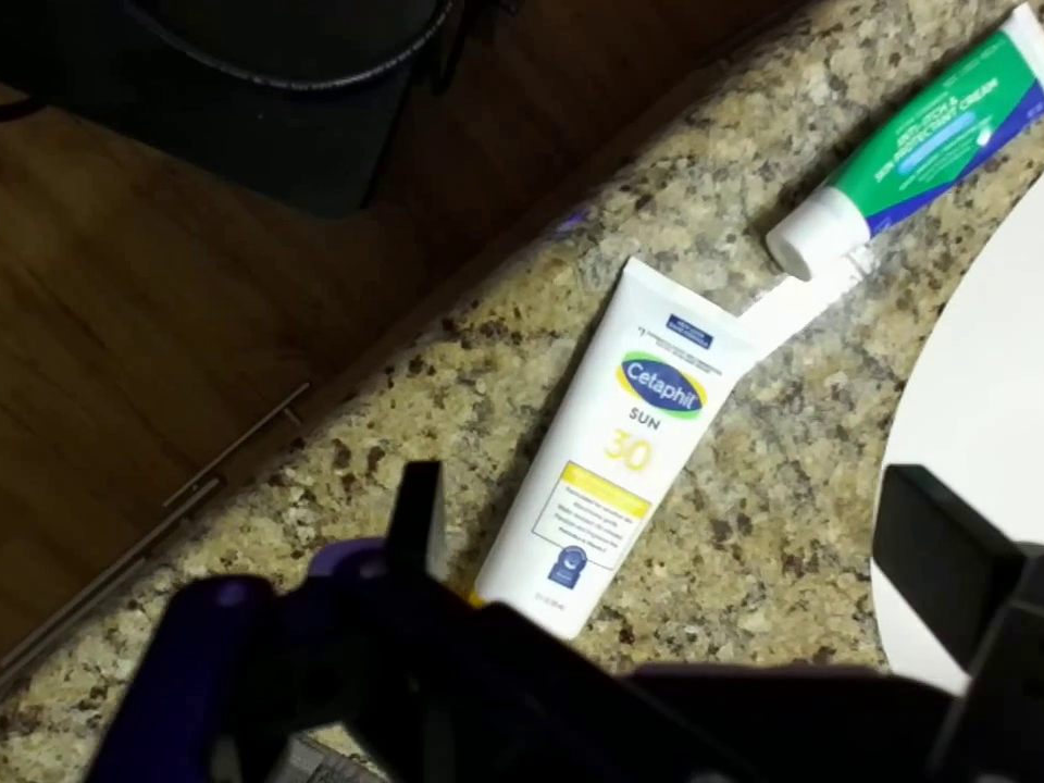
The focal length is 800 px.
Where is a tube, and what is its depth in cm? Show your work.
Pixel: (1011, 79)
Endpoints: (892, 119), (944, 191)
Size in the image = √((944 - 892)² + (191 - 119)²) = 89 px
Physical size ≈ 3.0 cm
Depth = focal length × physical size / size in the image = 800 × 3.0 / 89 = 27.0 cm
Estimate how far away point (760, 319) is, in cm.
29.7
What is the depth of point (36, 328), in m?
1.10
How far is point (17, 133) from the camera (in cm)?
104.4
